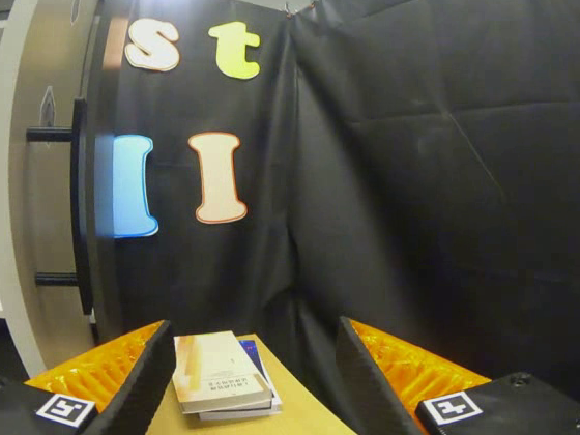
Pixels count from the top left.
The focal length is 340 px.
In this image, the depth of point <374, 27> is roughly 78.0cm.
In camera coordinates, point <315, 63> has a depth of 101.2cm.
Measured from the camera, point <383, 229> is 82.1cm away.
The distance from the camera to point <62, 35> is 16.8cm.
